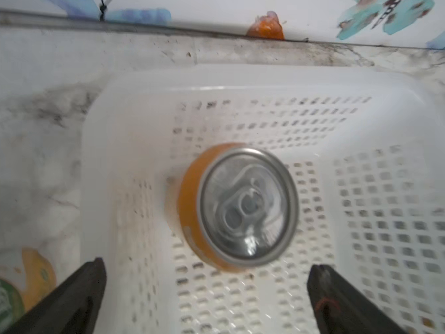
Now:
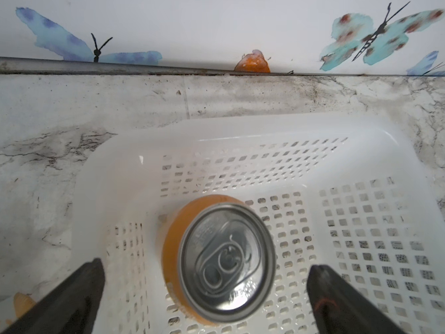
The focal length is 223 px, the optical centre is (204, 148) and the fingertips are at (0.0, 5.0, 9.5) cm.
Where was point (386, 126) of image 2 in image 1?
[413, 86]
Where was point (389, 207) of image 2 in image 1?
[410, 173]
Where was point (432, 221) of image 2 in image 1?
out of view
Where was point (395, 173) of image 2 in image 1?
[419, 137]
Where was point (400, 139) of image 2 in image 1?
[428, 101]
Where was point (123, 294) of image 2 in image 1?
[131, 253]
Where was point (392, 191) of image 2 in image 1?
[414, 156]
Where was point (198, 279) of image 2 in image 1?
[218, 222]
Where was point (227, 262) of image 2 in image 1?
[248, 206]
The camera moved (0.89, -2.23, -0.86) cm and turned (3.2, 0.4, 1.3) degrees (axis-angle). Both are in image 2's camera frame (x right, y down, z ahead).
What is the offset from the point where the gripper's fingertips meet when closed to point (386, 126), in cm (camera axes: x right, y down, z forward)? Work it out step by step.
Match in image 1: (413, 86)
Lens distortion: small, but non-square pixels can throw off triangulation
Estimated depth ≈ 19.0 cm
Right of the camera = (x - centre x) · depth / focal length = (386 - 204) · 19.0 / 223 = 15.5 cm
Down from the camera = (y - centre y) · depth / focal length = (126 - 148) · 19.0 / 223 = -1.9 cm
Offset = (right, down, depth) - fingertips = (15.5, -1.9, 19.0) - (0.0, 5.0, 9.5) = (15.5, -6.9, 9.5) cm
Between the fingers? no
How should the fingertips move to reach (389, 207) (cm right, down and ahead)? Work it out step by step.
Match in image 1: (410, 173)
Lens distortion: small
With the camera's turn undone = (410, 173) rotated by (-3.2, -0.4, -1.3) degrees = (409, 181)
Parallax in y = 181 - 207 = -26 px
Pixels from centre = 181 - 148 = 33 px
Depth = (focal length · move down - pixels from centre · move ahead) / parallax = (223 · (-2.23) - 33 · (-0.86)) / (-26) = (-497.29 - (-28.38)) / (-26) = -468.91 / (-26) = 18.0 cm
Right of the camera ≈ 15.0 cm
Down from the camera ≈ 4.5 cm
Offset = (right, down, depth) - fingertips = (15.0, 4.5, 18.0) - (0.0, 5.0, 9.5) = (15.0, -0.5, 8.5) cm
Between the fingers? no
